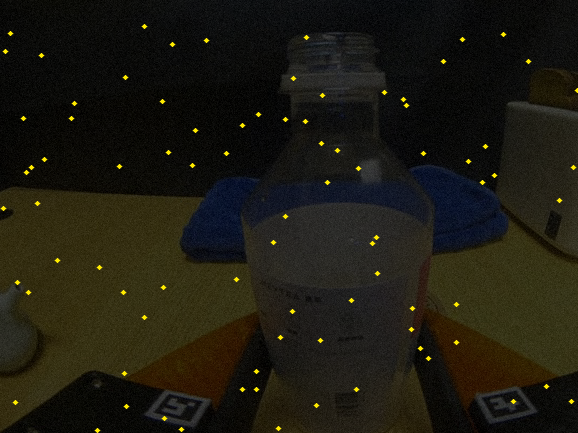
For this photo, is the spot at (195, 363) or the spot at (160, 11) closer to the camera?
Looking at the spot at (195, 363) and the spot at (160, 11), the camera sits closer to the spot at (195, 363).
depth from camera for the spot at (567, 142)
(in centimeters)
The range from the camera to the spot at (567, 142) is 24.1 centimeters.
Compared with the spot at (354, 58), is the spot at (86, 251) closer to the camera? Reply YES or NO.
NO
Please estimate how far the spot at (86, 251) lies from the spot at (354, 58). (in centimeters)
Between the spot at (86, 251) and the spot at (354, 58), the distance is 38.5 centimeters.
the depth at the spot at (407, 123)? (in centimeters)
The spot at (407, 123) sits 44.0 centimeters from the camera.
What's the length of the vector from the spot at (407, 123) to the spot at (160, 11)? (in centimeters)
Taking depth into account, the spot at (407, 123) and the spot at (160, 11) are 41.7 centimeters apart.
